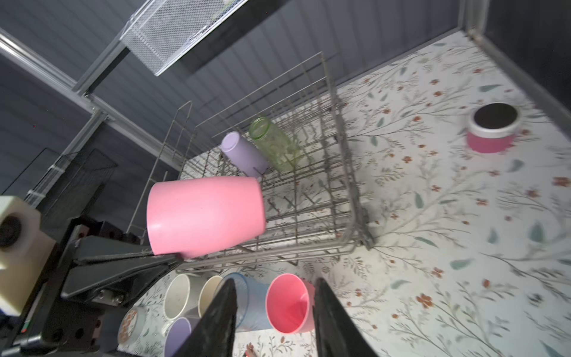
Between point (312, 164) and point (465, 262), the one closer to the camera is point (465, 262).
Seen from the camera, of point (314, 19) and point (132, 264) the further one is point (314, 19).
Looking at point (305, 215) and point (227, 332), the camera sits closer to point (227, 332).
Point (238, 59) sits 65.0 cm from the camera.
